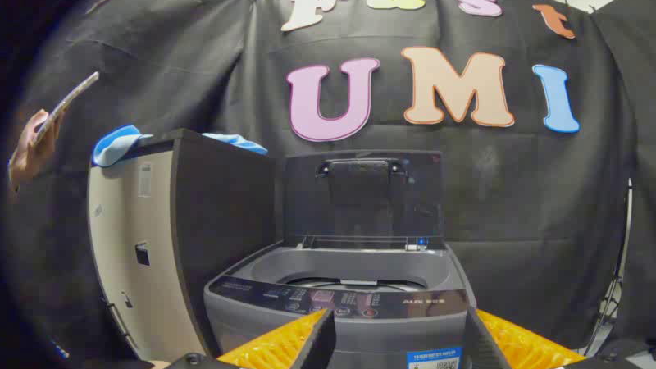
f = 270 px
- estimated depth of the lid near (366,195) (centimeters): 64
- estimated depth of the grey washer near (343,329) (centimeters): 26
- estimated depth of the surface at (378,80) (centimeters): 79
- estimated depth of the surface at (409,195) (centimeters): 61
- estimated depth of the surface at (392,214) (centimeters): 62
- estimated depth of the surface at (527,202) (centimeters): 64
